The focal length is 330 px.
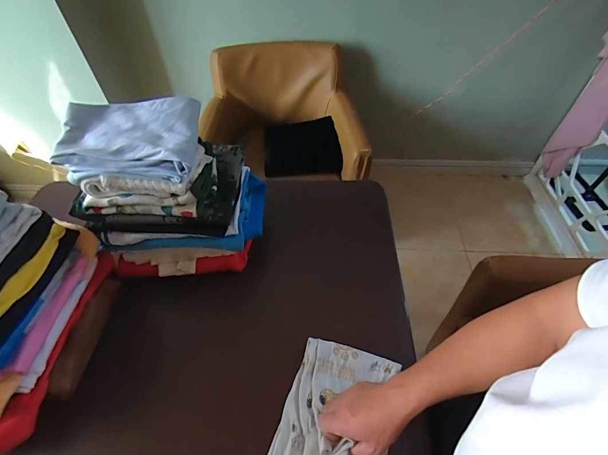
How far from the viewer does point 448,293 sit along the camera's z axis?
1.637 meters

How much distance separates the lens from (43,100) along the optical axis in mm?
1553

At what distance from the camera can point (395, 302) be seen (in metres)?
0.839

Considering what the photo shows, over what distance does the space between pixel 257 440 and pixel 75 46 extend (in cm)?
161.6

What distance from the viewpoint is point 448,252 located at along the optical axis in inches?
70.98

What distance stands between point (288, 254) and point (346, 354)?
357 mm

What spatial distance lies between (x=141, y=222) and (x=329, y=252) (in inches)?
18.14

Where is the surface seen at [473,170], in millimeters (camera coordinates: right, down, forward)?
(1117, -376, 2188)

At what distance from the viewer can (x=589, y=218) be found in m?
1.771

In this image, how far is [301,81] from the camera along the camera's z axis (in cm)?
148.4

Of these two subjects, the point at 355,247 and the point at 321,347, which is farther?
the point at 355,247

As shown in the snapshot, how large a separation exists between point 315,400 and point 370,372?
0.110 metres

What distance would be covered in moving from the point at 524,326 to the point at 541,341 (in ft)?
0.081

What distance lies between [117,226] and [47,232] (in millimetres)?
117

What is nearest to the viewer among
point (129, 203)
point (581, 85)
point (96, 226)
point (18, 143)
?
point (129, 203)

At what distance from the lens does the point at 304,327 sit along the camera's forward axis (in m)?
0.924

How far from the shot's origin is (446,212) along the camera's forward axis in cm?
217.8

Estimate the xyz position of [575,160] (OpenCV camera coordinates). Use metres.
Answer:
(1.616, -0.398, 1.975)

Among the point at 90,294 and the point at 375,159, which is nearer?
the point at 90,294

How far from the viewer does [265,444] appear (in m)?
0.814

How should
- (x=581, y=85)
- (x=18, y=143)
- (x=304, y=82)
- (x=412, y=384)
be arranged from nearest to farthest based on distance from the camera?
(x=412, y=384)
(x=304, y=82)
(x=18, y=143)
(x=581, y=85)

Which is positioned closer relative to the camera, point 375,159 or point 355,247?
point 355,247

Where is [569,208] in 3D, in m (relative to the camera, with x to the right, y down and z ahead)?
(1.514, -0.109, 1.887)
